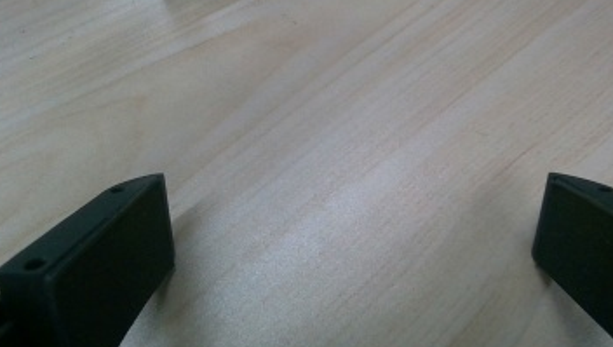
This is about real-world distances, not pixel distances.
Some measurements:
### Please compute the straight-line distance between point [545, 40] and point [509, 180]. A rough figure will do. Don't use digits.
Sixty-seven millimetres

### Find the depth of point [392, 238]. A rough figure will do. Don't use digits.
One hundred ten millimetres

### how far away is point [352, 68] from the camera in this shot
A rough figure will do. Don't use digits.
One hundred thirty-eight millimetres

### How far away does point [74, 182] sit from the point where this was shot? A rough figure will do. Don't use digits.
One hundred twenty millimetres

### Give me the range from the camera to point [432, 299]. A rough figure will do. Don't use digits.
One hundred one millimetres

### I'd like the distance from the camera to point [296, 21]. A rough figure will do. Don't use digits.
One hundred fifty millimetres

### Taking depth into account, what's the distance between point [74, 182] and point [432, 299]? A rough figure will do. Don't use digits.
One hundred thirteen millimetres

